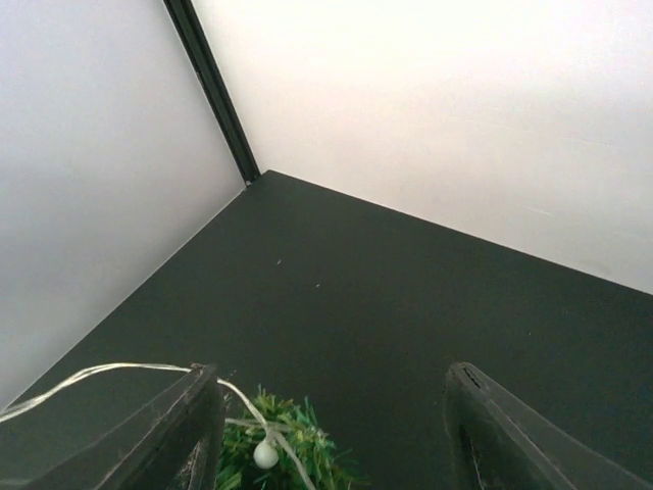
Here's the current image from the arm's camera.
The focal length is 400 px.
Operator: For this photo, is the spot at pixel 195,384 or the spot at pixel 52,426 closer to the camera?
Robot: the spot at pixel 195,384
Operator: Estimate depth: the spot at pixel 392,333.
Robot: 51.7 cm
Operator: How far back from the lens is the spot at pixel 417,19?
Robot: 41.9 cm
Operator: Along the viewing direction, how far away is the spot at pixel 382,143?
Robot: 57.6 cm
Operator: What's the spatial distance between the spot at pixel 195,384 and the spot at pixel 417,19?
Robot: 44.9 cm
Operator: Depth of the spot at pixel 158,447 from the viewer?
Robot: 6.3 cm
